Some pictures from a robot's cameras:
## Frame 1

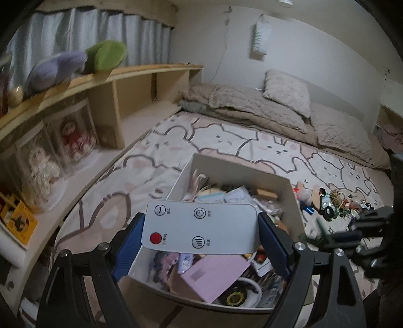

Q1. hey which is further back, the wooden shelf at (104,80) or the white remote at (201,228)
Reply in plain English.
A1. The wooden shelf.

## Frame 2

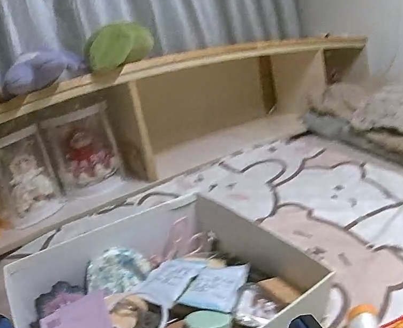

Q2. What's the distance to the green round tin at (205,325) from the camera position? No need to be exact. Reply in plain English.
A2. I'd say 305 mm.

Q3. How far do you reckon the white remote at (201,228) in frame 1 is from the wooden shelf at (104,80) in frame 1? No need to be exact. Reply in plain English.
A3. ~448 mm

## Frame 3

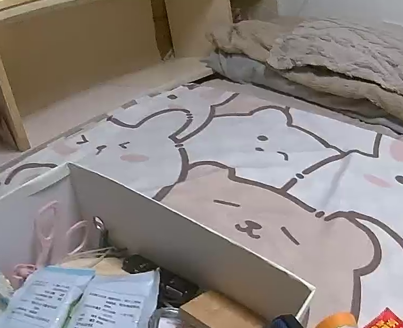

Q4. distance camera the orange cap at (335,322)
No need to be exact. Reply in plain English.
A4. I'd say 244 mm.

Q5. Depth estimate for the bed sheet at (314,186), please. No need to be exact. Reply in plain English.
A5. 482 mm, roughly.

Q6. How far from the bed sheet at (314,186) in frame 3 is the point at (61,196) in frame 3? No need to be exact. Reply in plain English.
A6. Around 356 mm.

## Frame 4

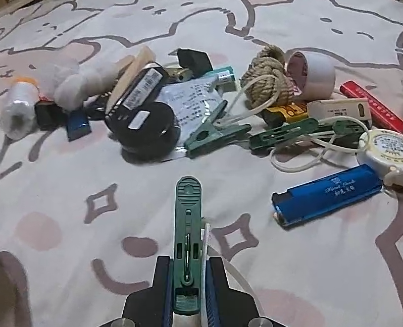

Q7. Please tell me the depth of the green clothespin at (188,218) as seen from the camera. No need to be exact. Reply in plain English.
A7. I'd say 122 mm.

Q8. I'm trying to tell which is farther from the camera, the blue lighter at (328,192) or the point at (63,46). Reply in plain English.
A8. The point at (63,46) is deeper.

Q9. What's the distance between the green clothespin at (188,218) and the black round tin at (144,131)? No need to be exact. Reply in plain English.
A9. I'd say 124 mm.

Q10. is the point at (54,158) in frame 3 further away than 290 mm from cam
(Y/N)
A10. Y.

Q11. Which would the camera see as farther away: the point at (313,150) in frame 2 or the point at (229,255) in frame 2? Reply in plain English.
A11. It's the point at (313,150) in frame 2.

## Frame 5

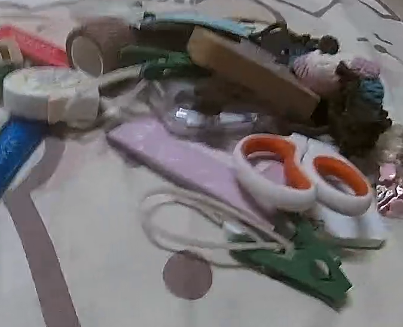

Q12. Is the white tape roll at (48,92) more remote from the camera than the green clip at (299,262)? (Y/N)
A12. Y.

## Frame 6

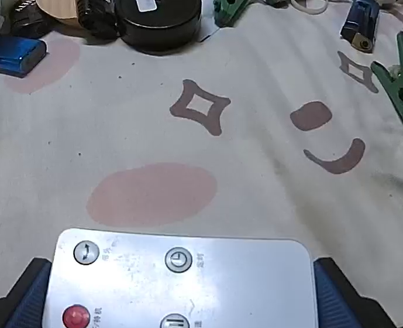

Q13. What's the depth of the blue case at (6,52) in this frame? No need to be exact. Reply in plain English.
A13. Looks like 171 mm.

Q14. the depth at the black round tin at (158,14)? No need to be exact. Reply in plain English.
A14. Somewhere near 178 mm.

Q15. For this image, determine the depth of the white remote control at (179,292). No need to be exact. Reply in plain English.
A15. I'd say 103 mm.

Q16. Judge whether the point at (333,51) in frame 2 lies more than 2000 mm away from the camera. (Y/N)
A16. N.

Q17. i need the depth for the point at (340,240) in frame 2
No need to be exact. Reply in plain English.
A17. The camera is 548 mm from the point at (340,240) in frame 2.

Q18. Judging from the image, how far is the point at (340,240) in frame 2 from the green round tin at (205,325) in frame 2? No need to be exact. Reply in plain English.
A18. Best guess: 348 mm.

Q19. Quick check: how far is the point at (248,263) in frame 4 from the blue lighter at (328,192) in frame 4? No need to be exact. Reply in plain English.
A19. They're about 67 mm apart.

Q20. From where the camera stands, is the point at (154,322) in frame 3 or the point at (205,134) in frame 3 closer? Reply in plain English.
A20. Looks like the point at (154,322) in frame 3.

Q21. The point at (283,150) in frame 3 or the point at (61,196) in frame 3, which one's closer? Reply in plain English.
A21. Pretty sure it's the point at (61,196) in frame 3.

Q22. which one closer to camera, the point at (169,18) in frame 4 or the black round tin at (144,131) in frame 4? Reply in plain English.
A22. It looks like the black round tin at (144,131) in frame 4 is nearer.

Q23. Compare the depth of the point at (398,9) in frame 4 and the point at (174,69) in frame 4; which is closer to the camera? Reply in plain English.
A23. the point at (174,69) in frame 4

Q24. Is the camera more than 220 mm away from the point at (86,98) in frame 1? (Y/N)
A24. Y.

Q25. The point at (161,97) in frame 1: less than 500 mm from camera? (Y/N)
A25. N.

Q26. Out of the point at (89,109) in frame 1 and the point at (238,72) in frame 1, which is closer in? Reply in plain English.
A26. The point at (89,109) in frame 1 is the nearer one.

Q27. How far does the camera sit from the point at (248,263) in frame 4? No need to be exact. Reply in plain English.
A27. Roughly 159 mm.

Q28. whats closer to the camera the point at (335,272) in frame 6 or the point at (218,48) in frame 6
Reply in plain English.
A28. It looks like the point at (335,272) in frame 6 is nearer.

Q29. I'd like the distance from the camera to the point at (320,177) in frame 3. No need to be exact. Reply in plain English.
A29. The depth is 498 mm.

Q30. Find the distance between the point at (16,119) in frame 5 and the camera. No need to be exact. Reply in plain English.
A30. Estimated at 178 mm.

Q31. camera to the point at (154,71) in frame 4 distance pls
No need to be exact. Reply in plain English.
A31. Roughly 282 mm from the viewpoint.

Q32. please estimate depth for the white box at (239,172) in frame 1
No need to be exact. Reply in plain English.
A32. It's about 375 mm away.

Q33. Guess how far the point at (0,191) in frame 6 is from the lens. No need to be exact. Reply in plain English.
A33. Depth: 129 mm.

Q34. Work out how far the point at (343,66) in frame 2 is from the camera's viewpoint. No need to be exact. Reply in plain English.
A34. 1305 mm from the camera.

